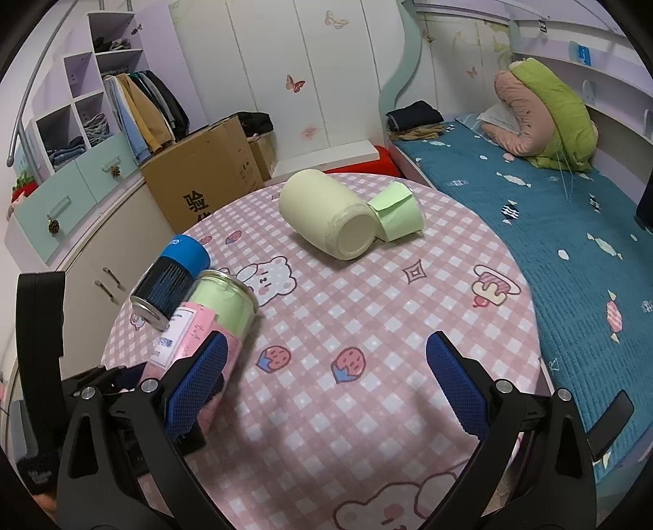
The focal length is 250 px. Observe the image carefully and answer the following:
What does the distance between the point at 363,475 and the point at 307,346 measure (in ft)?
0.392

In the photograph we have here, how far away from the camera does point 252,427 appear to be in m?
0.162

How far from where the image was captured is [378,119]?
4.789 ft

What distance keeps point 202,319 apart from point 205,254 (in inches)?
6.00

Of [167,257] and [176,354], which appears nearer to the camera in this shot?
[176,354]

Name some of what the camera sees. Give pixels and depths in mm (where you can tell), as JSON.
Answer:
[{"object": "pale yellow cup", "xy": [327, 220], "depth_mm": 237}, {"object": "bed", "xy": [571, 244]}, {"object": "cardboard box", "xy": [204, 183], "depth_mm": 958}, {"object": "small green paper cup", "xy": [398, 218], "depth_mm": 247}]

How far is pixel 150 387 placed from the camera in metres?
0.062

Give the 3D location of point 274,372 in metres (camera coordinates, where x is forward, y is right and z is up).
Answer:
(0.197, -0.044, -0.094)

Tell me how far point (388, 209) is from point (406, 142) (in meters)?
1.266

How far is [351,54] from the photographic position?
1.145 metres

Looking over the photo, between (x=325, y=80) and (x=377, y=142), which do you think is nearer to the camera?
(x=325, y=80)

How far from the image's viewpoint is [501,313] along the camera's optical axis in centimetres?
17.7

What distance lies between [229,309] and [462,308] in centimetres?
19.9

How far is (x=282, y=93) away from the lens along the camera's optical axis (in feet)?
4.301

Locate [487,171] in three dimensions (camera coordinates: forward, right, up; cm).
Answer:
(88.7, 70.5, 40.0)

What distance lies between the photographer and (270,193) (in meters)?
0.461

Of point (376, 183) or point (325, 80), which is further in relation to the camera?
point (325, 80)

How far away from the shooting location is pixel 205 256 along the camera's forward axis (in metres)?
0.302
